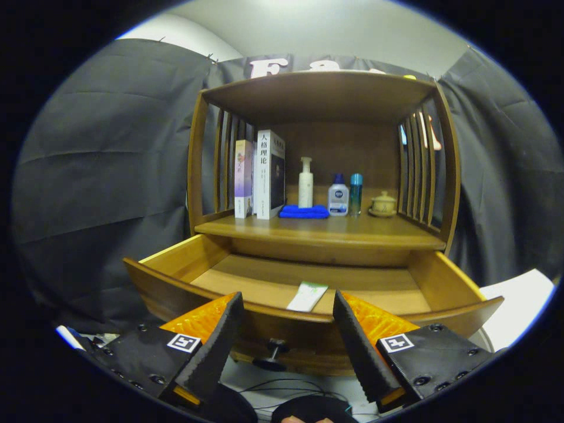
the white pump bottle at pixel (305, 182) ↔ the slim teal bottle at pixel (356, 194) distance ... 156 mm.
the folded blue cloth at pixel (304, 211) z distance from camera ... 514 mm.
the slim teal bottle at pixel (356, 194) depth value ... 536 mm.
measured depth of point (356, 121) ... 566 mm.
range delta point (175, 247) minus the pulled-out drawer at pixel (318, 317) ... 185 mm.
